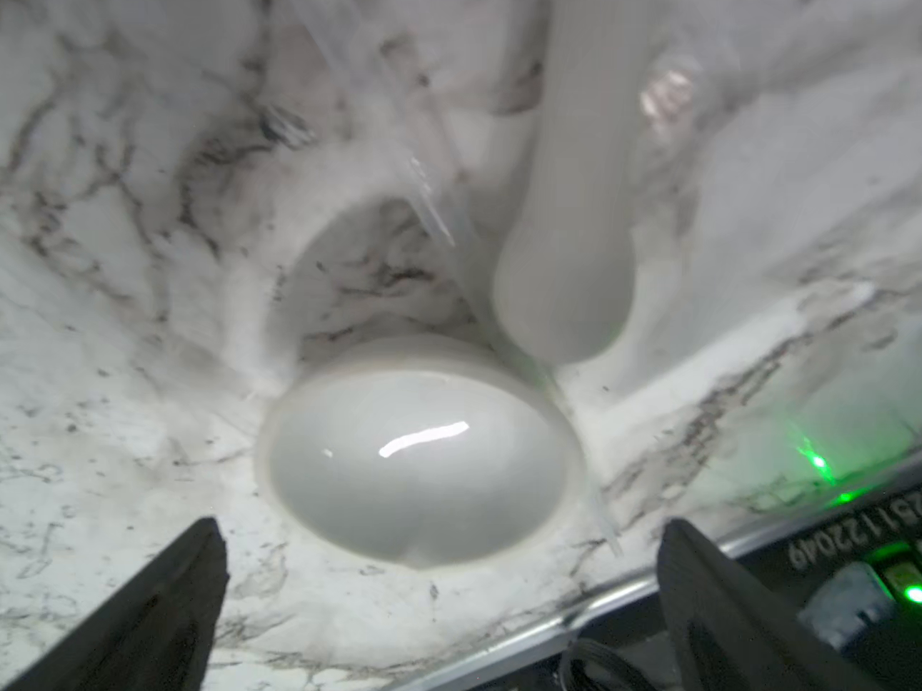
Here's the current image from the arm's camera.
how far is the small round glossy white bowl near column 415, row 460 off the gripper line vertically in the hand cam
I need it in millimetres. A rough figure will do. -> 6 up
Does the TCP fall short of the small round glossy white bowl near column 415, row 460 after 30 millimetres along its heading? -> no
What is the lateral distance, with direction, from the gripper tips to the small round glossy white bowl near column 415, row 460? I need it in millimetres. A rough figure will do. -> 5 left
